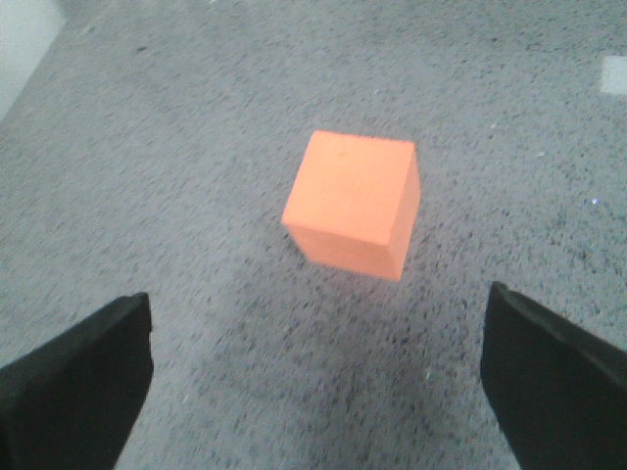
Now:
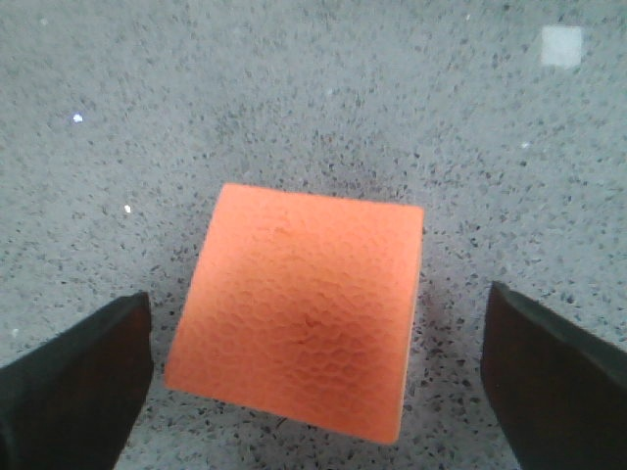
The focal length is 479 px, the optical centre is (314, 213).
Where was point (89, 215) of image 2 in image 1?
[225, 163]
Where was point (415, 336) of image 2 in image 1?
[414, 232]
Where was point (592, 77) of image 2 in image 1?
[542, 85]
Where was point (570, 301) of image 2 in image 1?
[507, 214]
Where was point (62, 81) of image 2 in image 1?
[207, 82]
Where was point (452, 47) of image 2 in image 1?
[456, 65]
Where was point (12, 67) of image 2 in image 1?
[175, 72]
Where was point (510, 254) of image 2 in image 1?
[476, 188]
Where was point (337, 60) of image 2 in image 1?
[382, 72]
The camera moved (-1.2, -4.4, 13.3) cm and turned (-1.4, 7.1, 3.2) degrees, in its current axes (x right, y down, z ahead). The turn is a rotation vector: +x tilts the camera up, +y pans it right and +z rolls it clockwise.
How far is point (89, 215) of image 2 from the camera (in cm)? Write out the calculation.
Same point in image 1: (225, 163)
Lens distortion: small
Corrected for the turn = (225, 163) rotated by (1.4, -7.1, -3.2) degrees = (158, 156)
Shift in x = 158 - 89 = 69 px
Pixels from centre = 158 - 314 = -156 px
Depth = (focal length · move right - pixels from centre · move ahead) / shift = (479 · (-1.2) - (-156) · 13.3) / 69 = (-574.8 - (-2074.8)) / 69 = 1500 / 69 = 21.7 cm
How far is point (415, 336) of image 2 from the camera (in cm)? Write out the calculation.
Same point in image 1: (414, 232)
Lens distortion: small
Corrected for the turn = (414, 232) rotated by (1.4, -7.1, -3.2) degrees = (354, 216)
Shift in y = 216 - 336 = -120 px
Pixels from centre = 216 - 213 = 3 px
Depth = (focal length · move down - pixels from centre · move ahead) / shift = (479 · (-4.4) - 3 · 13.3) / (-120) = (-2107.6 - 39.9) / (-120) = -2147.5 / (-120) = 17.9 cm
